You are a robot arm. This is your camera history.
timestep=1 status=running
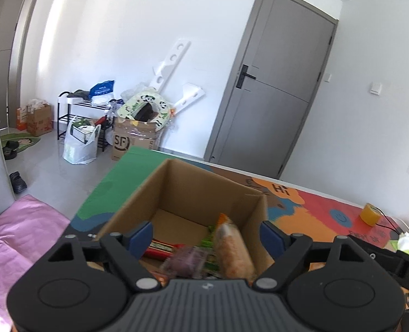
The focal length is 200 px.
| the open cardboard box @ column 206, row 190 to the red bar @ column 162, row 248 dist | 10.6 cm |
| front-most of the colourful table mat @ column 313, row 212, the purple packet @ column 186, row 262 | the purple packet |
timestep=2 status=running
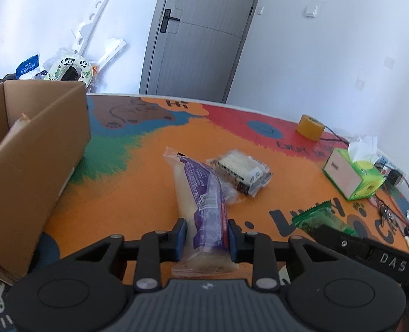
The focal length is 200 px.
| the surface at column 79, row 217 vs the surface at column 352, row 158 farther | the surface at column 352, row 158 |
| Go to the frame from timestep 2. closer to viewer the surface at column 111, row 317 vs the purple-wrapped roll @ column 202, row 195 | the surface at column 111, row 317 |
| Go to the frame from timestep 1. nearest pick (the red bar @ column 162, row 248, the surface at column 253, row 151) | the red bar @ column 162, row 248 |
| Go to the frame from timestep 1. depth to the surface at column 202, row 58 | 163.5 cm |
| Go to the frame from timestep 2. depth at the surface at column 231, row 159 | 26.2 cm |
